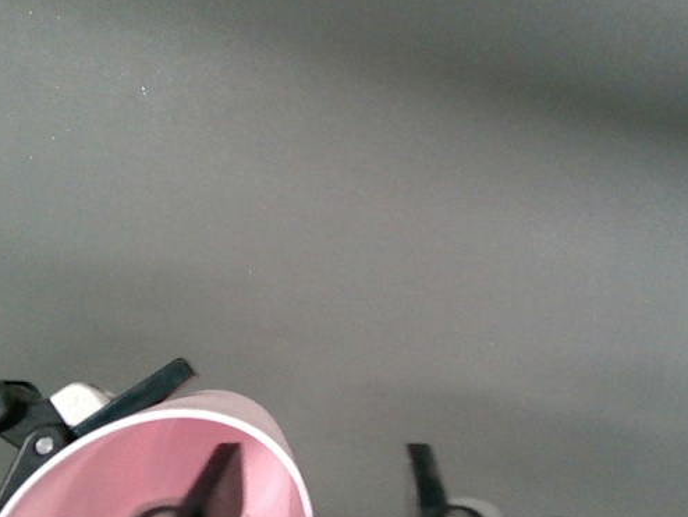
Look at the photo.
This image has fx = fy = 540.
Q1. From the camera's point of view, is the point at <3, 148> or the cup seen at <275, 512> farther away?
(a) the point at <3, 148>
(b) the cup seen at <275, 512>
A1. (a)

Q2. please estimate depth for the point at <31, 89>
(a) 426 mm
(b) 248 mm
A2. (a)

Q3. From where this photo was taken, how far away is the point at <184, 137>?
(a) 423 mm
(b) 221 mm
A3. (a)

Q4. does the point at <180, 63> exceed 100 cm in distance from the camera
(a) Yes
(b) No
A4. (b)

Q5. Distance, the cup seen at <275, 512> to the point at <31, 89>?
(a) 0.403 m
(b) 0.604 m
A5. (a)

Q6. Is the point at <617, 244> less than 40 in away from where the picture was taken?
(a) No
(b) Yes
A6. (b)

